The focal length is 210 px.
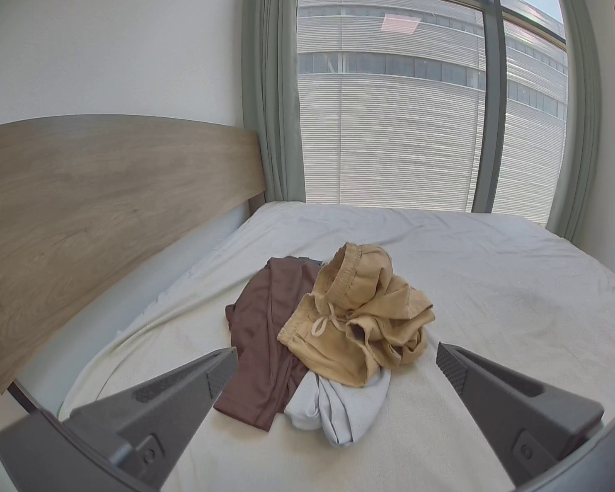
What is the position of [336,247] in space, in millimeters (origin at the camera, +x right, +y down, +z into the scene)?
(107, 4, 785)

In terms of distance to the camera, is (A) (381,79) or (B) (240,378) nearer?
(B) (240,378)

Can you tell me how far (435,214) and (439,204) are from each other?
1.107ft

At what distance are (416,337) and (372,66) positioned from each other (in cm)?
159.8

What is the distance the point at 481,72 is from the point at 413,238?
1467 millimetres

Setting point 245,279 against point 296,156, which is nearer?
point 245,279

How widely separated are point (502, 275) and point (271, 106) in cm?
143.5

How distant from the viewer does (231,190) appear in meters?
0.995

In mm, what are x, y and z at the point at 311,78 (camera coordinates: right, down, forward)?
(3, -1137, 1226)

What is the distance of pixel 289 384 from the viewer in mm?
305

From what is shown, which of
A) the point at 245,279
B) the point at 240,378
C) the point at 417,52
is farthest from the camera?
the point at 417,52

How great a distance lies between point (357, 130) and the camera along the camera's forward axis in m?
1.317

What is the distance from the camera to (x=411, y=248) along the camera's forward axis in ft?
2.479

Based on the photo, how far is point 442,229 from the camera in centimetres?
92.9

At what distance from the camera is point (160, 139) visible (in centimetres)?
55.5

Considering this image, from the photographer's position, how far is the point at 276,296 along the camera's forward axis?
0.461 meters

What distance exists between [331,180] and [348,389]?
1371mm

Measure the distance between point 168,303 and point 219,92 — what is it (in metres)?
1.027

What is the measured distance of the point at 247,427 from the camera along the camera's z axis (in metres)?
0.253

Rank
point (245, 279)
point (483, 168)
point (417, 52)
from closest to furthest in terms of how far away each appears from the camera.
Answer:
point (245, 279)
point (417, 52)
point (483, 168)

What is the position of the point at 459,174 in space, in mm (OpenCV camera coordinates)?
(1115, -533, 1306)

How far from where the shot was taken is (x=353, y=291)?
0.349 metres
